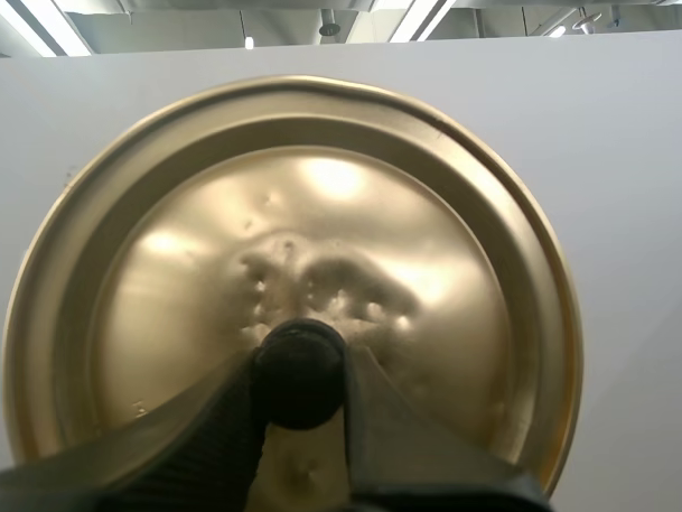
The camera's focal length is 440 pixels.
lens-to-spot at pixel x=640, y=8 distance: 3.3 m
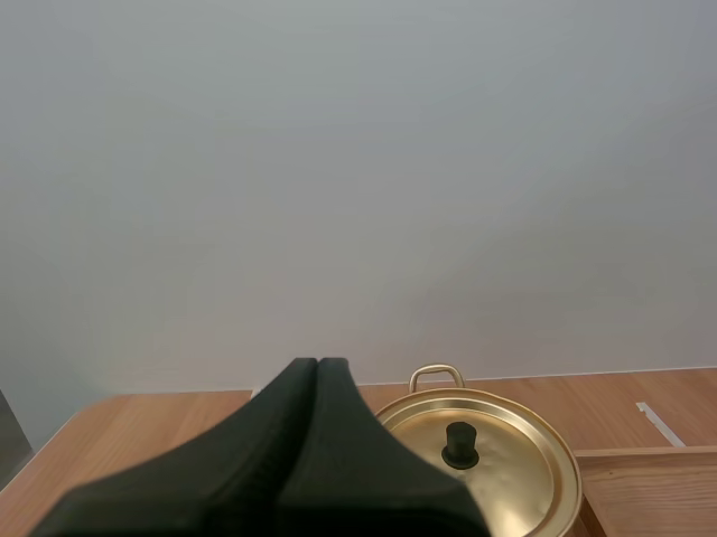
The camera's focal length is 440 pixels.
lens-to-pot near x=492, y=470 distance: 0.3 m
